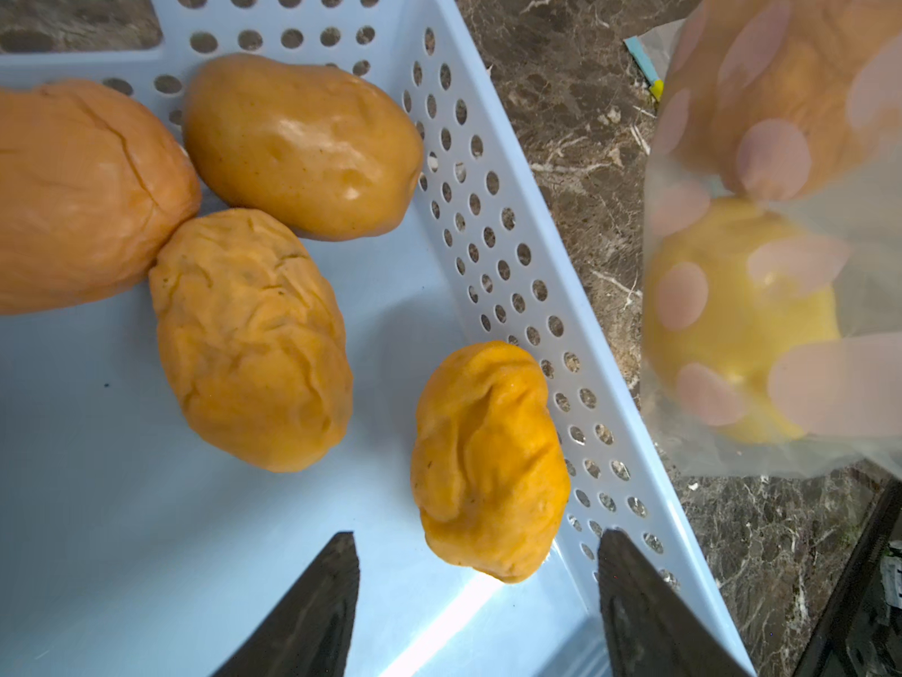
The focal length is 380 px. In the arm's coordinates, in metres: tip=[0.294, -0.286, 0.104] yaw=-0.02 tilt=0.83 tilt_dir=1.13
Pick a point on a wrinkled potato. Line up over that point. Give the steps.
Wrinkled potato: at (488, 462)
Spot straight below the gripper: (415, 515)
Error right in the picture ≈ 0.019 m
Error up in the picture ≈ 0.019 m
Picture right, in the arm's axes = (cos(yaw), sin(yaw)) = (cos(-0.02), sin(-0.02)) = (1.000, -0.020)
Picture up, in the arm's axes = (-sin(yaw), cos(yaw)) = (0.020, 1.000)
Move = error right · picture right + error up · picture up = 0.019 · (1.000, -0.020) + 0.019 · (0.020, 1.000) = (0.019, 0.019) m
New position = tip + move = (0.294, -0.286) + (0.019, 0.019) = (0.313, -0.267) m
Distance to move = √(0.019² + 0.019²) = 0.027 m
Lined up before moving (within 0.02 m)? 0.027 ≥ 0.02, so no
